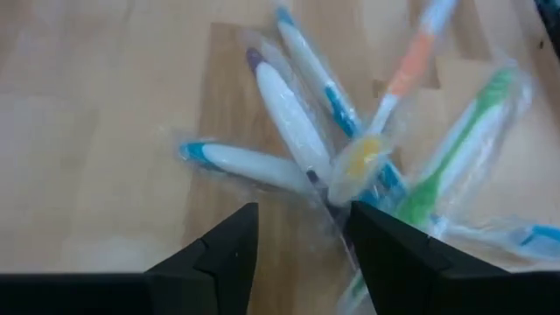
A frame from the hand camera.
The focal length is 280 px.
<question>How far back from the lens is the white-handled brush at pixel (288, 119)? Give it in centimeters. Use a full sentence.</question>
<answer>Seen from the camera, the white-handled brush at pixel (288, 119) lies at a depth of 11.6 cm.</answer>
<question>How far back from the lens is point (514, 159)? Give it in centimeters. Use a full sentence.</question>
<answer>Seen from the camera, point (514, 159) lies at a depth of 15.5 cm.</answer>
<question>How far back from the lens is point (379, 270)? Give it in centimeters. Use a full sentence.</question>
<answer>Seen from the camera, point (379, 270) lies at a depth of 8.2 cm.</answer>
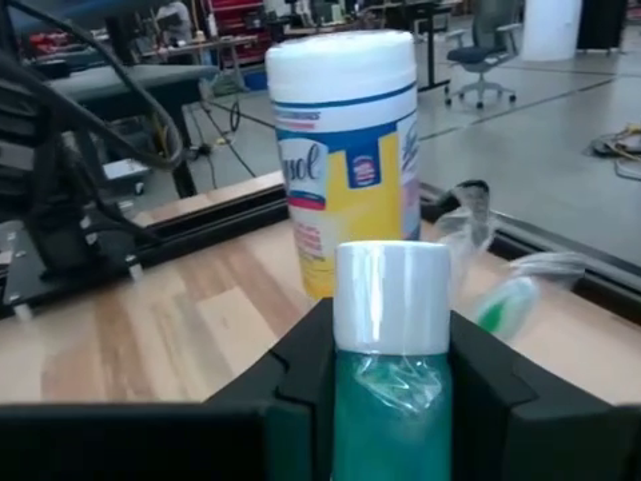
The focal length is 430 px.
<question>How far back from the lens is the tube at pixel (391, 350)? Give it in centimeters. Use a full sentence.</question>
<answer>Seen from the camera, the tube at pixel (391, 350) lies at a depth of 7.6 cm.</answer>
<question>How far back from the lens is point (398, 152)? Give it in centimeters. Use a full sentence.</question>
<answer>Seen from the camera, point (398, 152) lies at a depth of 30.1 cm.</answer>
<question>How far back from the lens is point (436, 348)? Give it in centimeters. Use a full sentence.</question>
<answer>Seen from the camera, point (436, 348) lies at a depth of 7.7 cm.</answer>
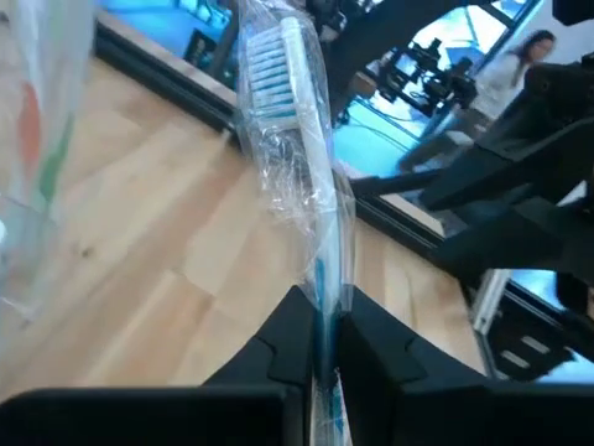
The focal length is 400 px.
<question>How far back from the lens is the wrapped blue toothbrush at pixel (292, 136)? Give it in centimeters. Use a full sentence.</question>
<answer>Seen from the camera, the wrapped blue toothbrush at pixel (292, 136) lies at a depth of 10.2 cm.</answer>
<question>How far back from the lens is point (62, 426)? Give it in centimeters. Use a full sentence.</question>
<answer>Seen from the camera, point (62, 426) lies at a depth of 3.4 cm.</answer>
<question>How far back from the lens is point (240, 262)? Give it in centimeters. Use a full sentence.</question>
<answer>Seen from the camera, point (240, 262) lies at a depth of 38.6 cm.</answer>
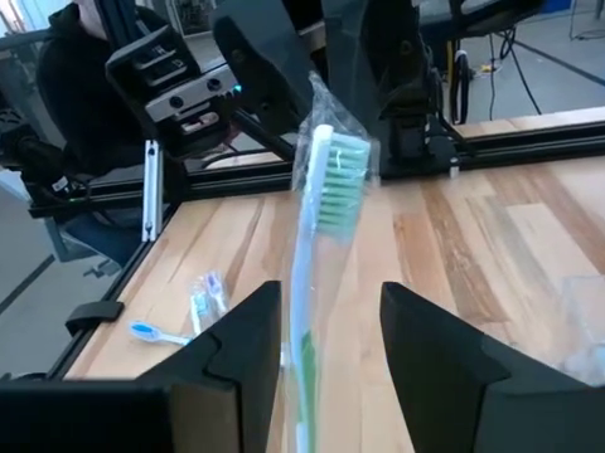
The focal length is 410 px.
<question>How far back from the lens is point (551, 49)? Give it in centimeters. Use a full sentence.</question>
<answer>Seen from the camera, point (551, 49) lies at a depth of 423.4 cm.</answer>
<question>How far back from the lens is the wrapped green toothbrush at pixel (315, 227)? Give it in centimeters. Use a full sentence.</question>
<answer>Seen from the camera, the wrapped green toothbrush at pixel (315, 227) lies at a depth of 11.7 cm.</answer>
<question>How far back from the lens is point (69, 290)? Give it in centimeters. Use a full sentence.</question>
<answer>Seen from the camera, point (69, 290) lies at a depth of 197.7 cm.</answer>
